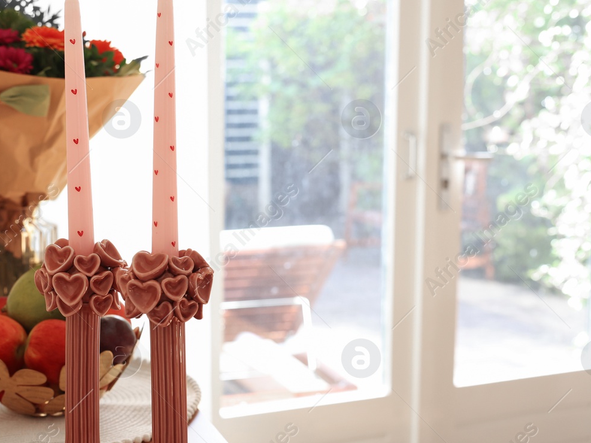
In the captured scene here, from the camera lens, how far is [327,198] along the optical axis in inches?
86.1

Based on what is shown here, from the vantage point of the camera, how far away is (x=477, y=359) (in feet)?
7.86

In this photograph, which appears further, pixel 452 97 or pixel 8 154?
pixel 452 97

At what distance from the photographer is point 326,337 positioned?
86.9 inches

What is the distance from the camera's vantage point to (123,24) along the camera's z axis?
5.68ft

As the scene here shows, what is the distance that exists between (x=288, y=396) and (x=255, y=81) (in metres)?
0.89

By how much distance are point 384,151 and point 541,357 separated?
34.7 inches

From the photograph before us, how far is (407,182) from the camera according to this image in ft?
7.29

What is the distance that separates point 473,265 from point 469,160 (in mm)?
329

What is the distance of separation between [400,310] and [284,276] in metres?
0.36

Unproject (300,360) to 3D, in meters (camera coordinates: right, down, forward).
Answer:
(0.01, 0.40, 2.18)

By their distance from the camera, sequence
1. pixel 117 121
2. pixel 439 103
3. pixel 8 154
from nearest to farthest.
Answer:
pixel 8 154 < pixel 117 121 < pixel 439 103

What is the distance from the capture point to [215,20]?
1.94 m

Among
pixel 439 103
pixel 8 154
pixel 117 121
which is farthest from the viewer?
pixel 439 103

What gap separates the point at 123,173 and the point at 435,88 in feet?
3.10

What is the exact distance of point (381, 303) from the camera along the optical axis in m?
2.25

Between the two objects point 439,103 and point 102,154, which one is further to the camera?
point 439,103

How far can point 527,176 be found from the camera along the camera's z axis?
2439 millimetres

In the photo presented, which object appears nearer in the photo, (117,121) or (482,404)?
(117,121)

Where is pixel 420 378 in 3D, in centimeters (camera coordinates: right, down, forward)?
(37, 47, 226)

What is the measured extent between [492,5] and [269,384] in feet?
4.20

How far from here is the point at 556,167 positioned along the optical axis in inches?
96.8

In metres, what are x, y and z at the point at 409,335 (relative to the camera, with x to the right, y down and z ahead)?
(0.34, 0.34, 2.26)
